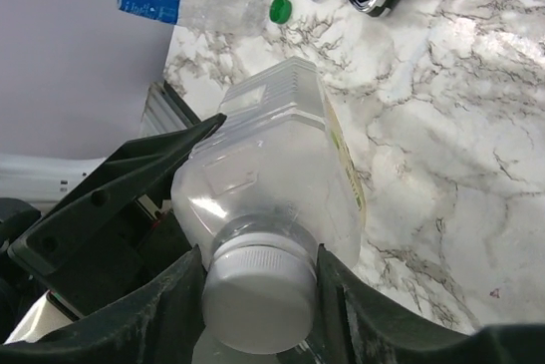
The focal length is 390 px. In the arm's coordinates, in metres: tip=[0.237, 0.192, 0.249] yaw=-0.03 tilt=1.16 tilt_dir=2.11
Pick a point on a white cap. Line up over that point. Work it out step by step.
White cap: pixel (258, 297)
Spot straight below the gripper: (505, 231)
Error right in the picture ≈ 0.018 m (as if seen from straight overhead; perspective puts the point's pixel left of the landing spot)
Error up in the picture ≈ -0.010 m
Picture right, in the arm's axes = (cos(yaw), sin(yaw)) = (cos(-0.03), sin(-0.03)) = (1.000, -0.030)
Picture up, in the arm's axes = (-sin(yaw), cos(yaw)) = (0.030, 1.000)
Move = error right * picture right + error up * picture up = 0.018 * (1.000, -0.030) + (-0.010) * (0.030, 1.000) = (0.018, -0.011) m
Goal = tip + move = (0.237, 0.192) + (0.018, -0.011) = (0.255, 0.181) m
Distance to move = sqrt(0.018^2 + (-0.011)^2) = 0.021 m
Lined up before moving (within 0.02 m)? 0.021 >= 0.02, so no
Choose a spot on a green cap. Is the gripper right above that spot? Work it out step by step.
Green cap: pixel (280, 9)
Spot straight below the gripper: (505, 231)
Error right in the picture ≈ -0.242 m
Error up in the picture ≈ 0.264 m
Picture right, in the arm's axes = (cos(yaw), sin(yaw)) = (cos(-0.03), sin(-0.03)) = (1.000, -0.030)
Picture up, in the arm's axes = (-sin(yaw), cos(yaw)) = (0.030, 1.000)
Move = error right * picture right + error up * picture up = -0.242 * (1.000, -0.030) + 0.264 * (0.030, 1.000) = (-0.234, 0.271) m
Goal = tip + move = (0.237, 0.192) + (-0.234, 0.271) = (0.003, 0.463) m
Distance to move = sqrt((-0.234)^2 + 0.271^2) = 0.358 m
Lined up (within 0.02 m)? 0.358 >= 0.02, so no
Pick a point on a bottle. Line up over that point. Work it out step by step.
Bottle: pixel (265, 190)
Spot straight below the gripper: (505, 231)
Error right in the picture ≈ -0.004 m
Error up in the picture ≈ 0.026 m
Picture right, in the arm's axes = (cos(yaw), sin(yaw)) = (cos(-0.03), sin(-0.03)) = (1.000, -0.030)
Picture up, in the arm's axes = (-sin(yaw), cos(yaw)) = (0.030, 1.000)
Move = error right * picture right + error up * picture up = -0.004 * (1.000, -0.030) + 0.026 * (0.030, 1.000) = (-0.003, 0.026) m
Goal = tip + move = (0.237, 0.192) + (-0.003, 0.026) = (0.234, 0.218) m
Distance to move = sqrt((-0.003)^2 + 0.026^2) = 0.026 m
Lined up before moving (within 0.02 m)? 0.026 >= 0.02, so no
